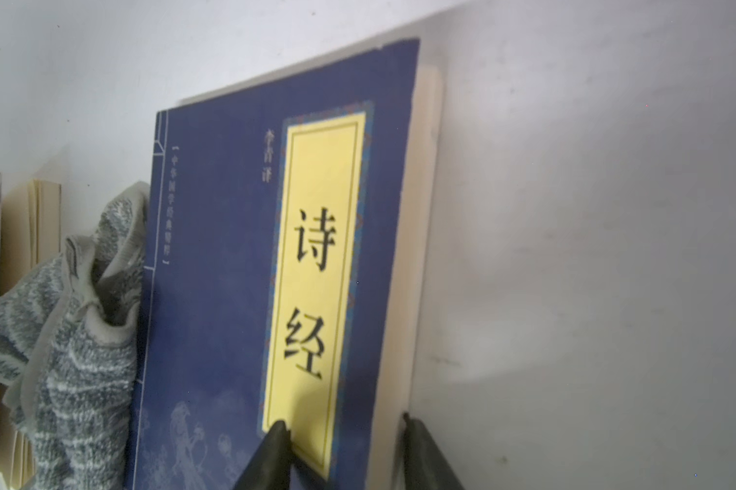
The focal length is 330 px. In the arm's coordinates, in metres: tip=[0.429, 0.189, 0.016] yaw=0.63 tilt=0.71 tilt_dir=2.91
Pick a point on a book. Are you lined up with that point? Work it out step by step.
Book: at (291, 174)
Spot straight below the gripper: (338, 440)
Gap right in the picture ≈ -0.016 m
Gap up in the picture ≈ 0.075 m
Picture right, in the arm's axes = (cos(yaw), sin(yaw)) = (cos(0.63), sin(0.63)) = (0.808, 0.589)
Picture up, in the arm's axes = (-sin(yaw), cos(yaw)) = (-0.589, 0.808)
Move = gap right * picture right + gap up * picture up = -0.016 * (0.808, 0.589) + 0.075 * (-0.589, 0.808) = (-0.057, 0.051) m
Target = tip + move = (0.429, 0.189) + (-0.057, 0.051) = (0.372, 0.240) m
Length of the move = sqrt((-0.057)^2 + 0.051^2) = 0.076 m
Lined up (within 0.02 m)? 0.076 >= 0.02, so no
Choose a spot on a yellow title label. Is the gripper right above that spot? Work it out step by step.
Yellow title label: at (324, 143)
Spot straight below the gripper: (338, 440)
Gap right in the picture ≈ -0.004 m
Gap up in the picture ≈ 0.082 m
Picture right, in the arm's axes = (cos(yaw), sin(yaw)) = (cos(0.63), sin(0.63)) = (0.808, 0.589)
Picture up, in the arm's axes = (-sin(yaw), cos(yaw)) = (-0.589, 0.808)
Move = gap right * picture right + gap up * picture up = -0.004 * (0.808, 0.589) + 0.082 * (-0.589, 0.808) = (-0.052, 0.064) m
Target = tip + move = (0.429, 0.189) + (-0.052, 0.064) = (0.377, 0.253) m
Length of the move = sqrt((-0.052)^2 + 0.064^2) = 0.082 m
Lined up (within 0.02 m)? 0.082 >= 0.02, so no
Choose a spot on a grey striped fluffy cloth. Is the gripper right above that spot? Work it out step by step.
Grey striped fluffy cloth: at (51, 338)
Spot straight below the gripper: (338, 440)
Gap right in the picture ≈ -0.137 m
Gap up in the picture ≈ 0.018 m
Picture right, in the arm's axes = (cos(yaw), sin(yaw)) = (cos(0.63), sin(0.63)) = (0.808, 0.589)
Picture up, in the arm's axes = (-sin(yaw), cos(yaw)) = (-0.589, 0.808)
Move = gap right * picture right + gap up * picture up = -0.137 * (0.808, 0.589) + 0.018 * (-0.589, 0.808) = (-0.121, -0.066) m
Target = tip + move = (0.429, 0.189) + (-0.121, -0.066) = (0.308, 0.123) m
Length of the move = sqrt((-0.121)^2 + (-0.066)^2) = 0.138 m
Lined up (within 0.02 m)? 0.138 >= 0.02, so no
